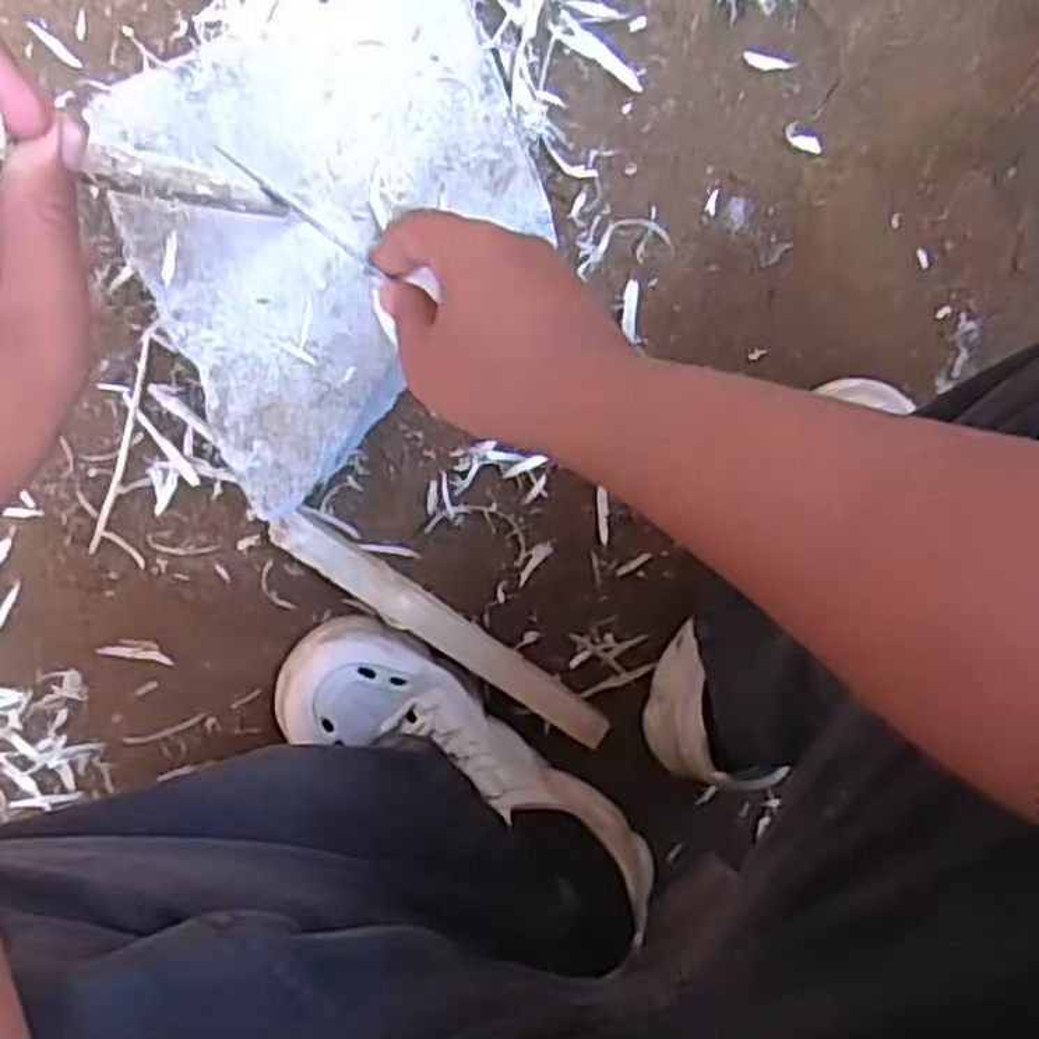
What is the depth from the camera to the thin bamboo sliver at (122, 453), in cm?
55.5
